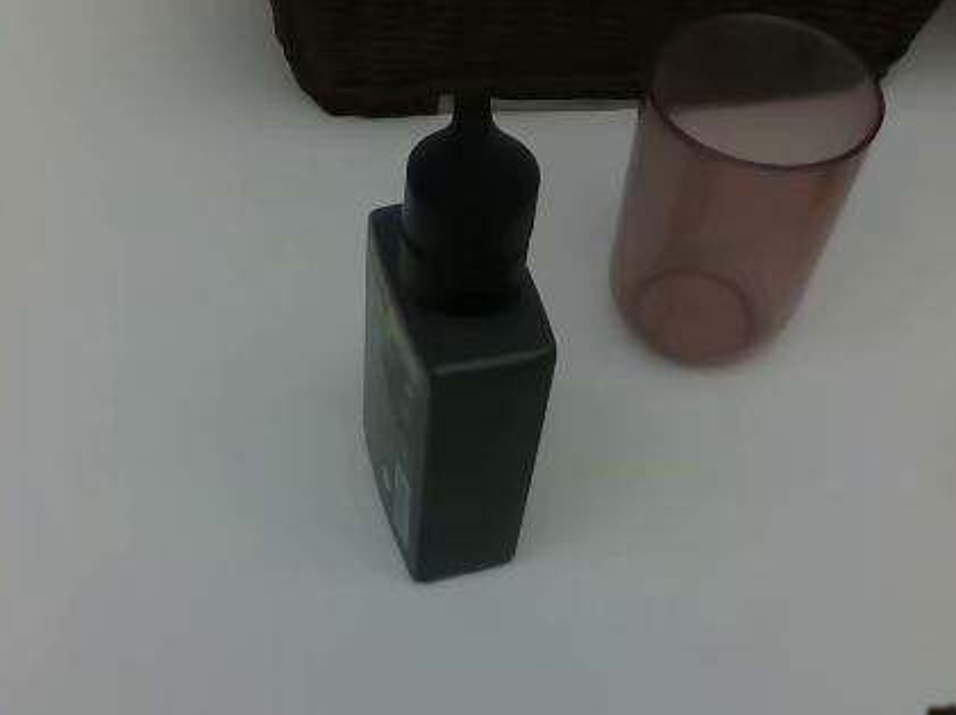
* **the mauve cup z-depth:** 16.3 in
* **true length of the mauve cup:** 4.3 in
* **estimated width of the mauve cup:** 2.5 in
